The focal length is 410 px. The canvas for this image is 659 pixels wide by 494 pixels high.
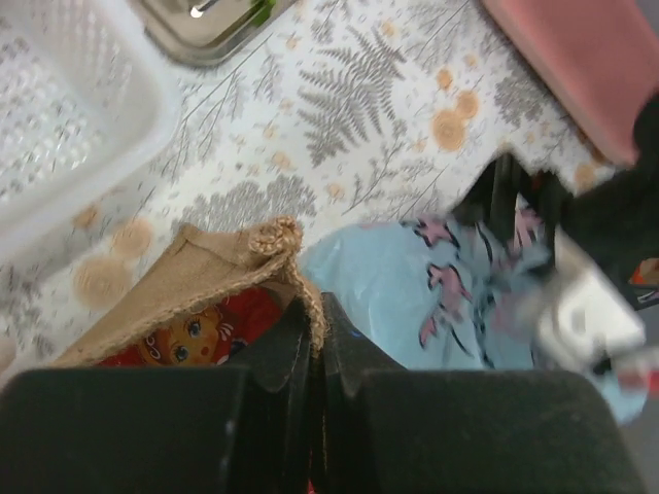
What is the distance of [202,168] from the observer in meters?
0.34

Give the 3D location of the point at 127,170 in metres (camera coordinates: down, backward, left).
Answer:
(-0.045, -0.225, 0.109)

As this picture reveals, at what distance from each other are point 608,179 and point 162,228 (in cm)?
32.2

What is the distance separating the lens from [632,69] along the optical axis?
1.675ft

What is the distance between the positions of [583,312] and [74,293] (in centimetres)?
33.8

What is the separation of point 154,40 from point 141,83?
0.11m

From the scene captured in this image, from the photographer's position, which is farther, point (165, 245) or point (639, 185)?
point (165, 245)

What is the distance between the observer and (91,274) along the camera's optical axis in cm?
30.8

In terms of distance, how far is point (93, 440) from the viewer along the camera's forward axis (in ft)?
0.10

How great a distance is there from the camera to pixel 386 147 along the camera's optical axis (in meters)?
0.41

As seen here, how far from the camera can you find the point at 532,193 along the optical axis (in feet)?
0.95

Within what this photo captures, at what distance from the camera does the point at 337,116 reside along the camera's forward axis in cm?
38.6

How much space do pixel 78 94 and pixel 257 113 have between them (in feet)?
0.46

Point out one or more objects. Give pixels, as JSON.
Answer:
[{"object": "red snack packet", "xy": [191, 330]}, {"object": "brown paper bag", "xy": [211, 274]}]

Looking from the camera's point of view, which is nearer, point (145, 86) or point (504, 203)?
point (145, 86)

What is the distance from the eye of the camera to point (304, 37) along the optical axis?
0.37m

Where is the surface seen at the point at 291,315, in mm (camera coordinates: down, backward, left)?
(18, -114, 8)

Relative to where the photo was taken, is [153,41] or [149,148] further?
[153,41]
